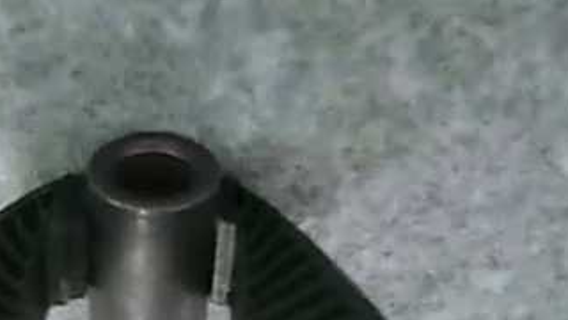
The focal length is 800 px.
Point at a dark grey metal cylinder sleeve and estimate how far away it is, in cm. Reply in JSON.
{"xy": [155, 182], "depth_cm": 11.0}
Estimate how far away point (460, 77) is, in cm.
10.6
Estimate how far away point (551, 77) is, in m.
0.106
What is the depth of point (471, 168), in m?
0.114
